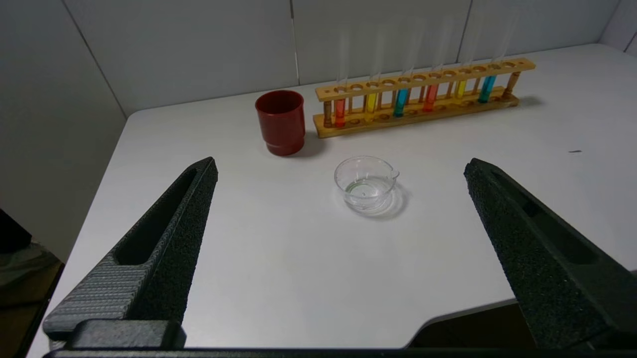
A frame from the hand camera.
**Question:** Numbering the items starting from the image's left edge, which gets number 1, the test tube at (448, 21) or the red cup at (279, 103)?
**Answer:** The red cup.

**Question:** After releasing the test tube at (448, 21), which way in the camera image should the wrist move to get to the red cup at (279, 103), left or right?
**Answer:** Left.

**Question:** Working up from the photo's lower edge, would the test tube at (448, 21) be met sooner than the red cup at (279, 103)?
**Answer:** No.

